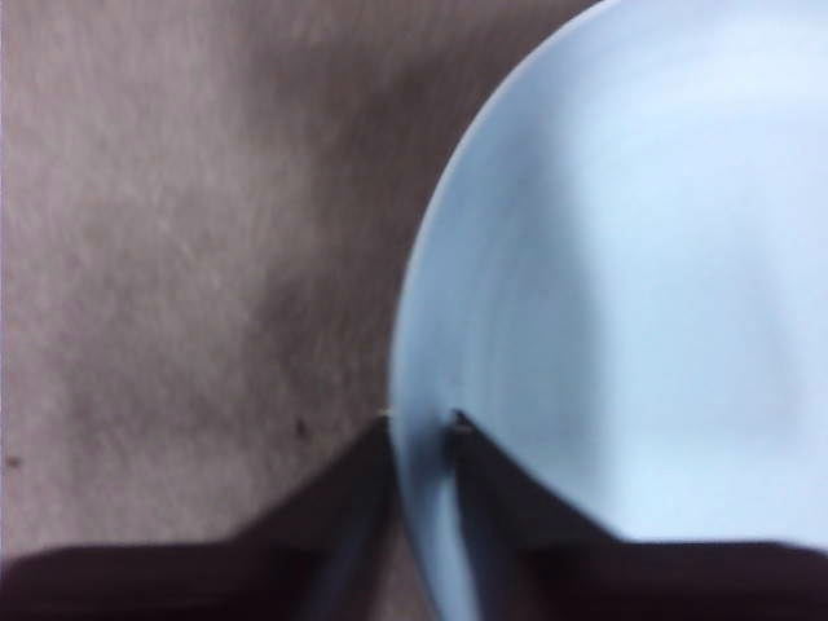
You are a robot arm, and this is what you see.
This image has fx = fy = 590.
Input: quick check: the plate at column 621, row 286 left or right of the tool tip
Answer in a sentence.
Output: I'd say right.
Input: How deep is the plate at column 621, row 286 relative to the fingertips, in the gripper's pointing direction? I need it in inches. Tell me briefly.
Output: 1.1 inches in the pointing direction.
Input: wrist cam says up or down from the gripper's centerline for the plate at column 621, row 286? Answer in a sentence.
Output: That's a move up.
